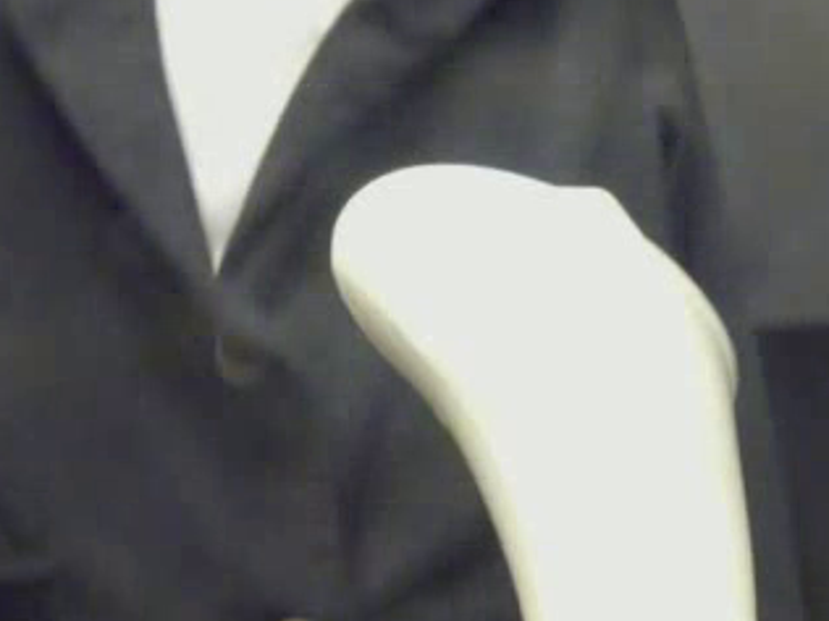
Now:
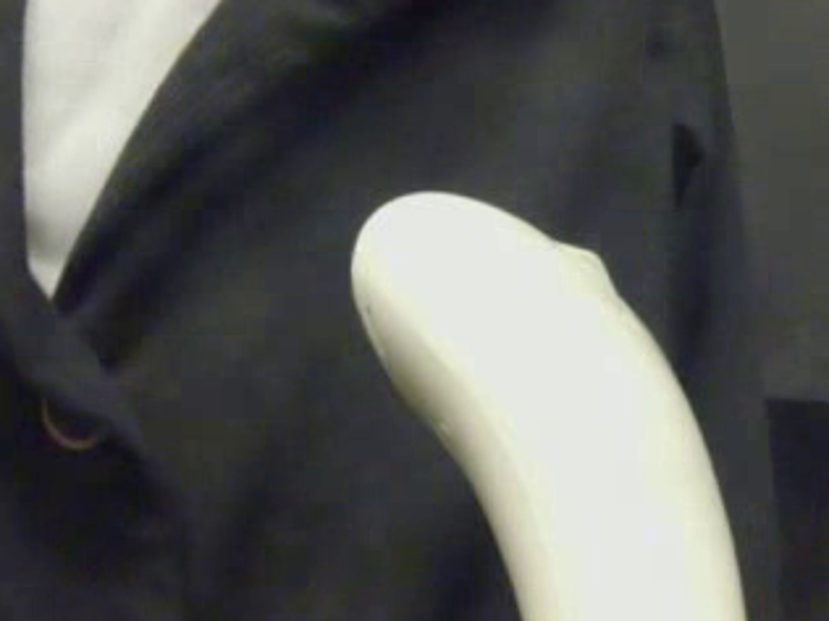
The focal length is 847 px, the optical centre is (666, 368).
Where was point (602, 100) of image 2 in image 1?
[602, 106]
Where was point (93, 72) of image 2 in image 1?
[225, 105]
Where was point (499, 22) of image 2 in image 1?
[520, 47]
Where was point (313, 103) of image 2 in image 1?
[395, 119]
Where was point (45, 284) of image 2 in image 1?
[214, 260]
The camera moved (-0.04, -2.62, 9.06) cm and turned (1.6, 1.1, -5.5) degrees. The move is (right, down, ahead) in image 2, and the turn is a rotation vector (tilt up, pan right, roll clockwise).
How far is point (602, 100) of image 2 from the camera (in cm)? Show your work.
Same point in image 1: (602, 106)
Lens distortion: too large to triangulate
Estimated depth ~ 26.7 cm
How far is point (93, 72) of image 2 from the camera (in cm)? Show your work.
Same point in image 1: (225, 105)
Lens distortion: too large to triangulate
Estimated depth ~ 17.9 cm
